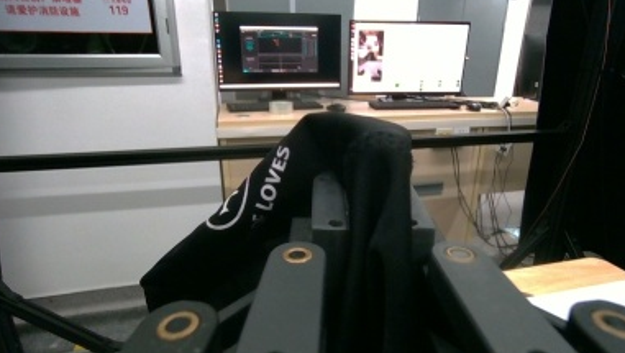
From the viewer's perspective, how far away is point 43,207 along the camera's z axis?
1327 mm

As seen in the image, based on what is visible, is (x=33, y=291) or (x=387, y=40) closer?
(x=33, y=291)

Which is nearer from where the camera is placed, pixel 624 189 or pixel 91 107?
pixel 91 107

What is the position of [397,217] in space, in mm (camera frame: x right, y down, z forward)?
(19, 9, 78)

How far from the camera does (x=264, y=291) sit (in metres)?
0.062

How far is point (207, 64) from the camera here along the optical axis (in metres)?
1.267

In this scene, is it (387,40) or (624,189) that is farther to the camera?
(387,40)

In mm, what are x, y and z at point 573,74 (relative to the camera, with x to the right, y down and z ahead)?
(983, -383, 1308)

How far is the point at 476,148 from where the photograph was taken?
1.657m

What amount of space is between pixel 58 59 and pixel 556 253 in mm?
2038

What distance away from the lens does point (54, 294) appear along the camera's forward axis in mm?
1440

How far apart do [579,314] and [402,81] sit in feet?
6.208

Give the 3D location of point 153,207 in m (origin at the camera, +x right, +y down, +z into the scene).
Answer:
(-0.624, 0.123, 1.410)

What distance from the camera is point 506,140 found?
1.320 m

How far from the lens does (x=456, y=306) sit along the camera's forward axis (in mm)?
61

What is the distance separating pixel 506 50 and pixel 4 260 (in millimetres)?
5153

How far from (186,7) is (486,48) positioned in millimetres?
4400

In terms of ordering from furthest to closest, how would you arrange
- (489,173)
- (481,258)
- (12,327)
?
(489,173) > (12,327) > (481,258)

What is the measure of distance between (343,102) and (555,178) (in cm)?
99.5

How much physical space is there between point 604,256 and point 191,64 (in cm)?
182.8

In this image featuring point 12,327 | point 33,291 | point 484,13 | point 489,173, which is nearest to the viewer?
point 12,327

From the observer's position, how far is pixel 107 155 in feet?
3.398

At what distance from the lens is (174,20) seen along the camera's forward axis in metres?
1.188
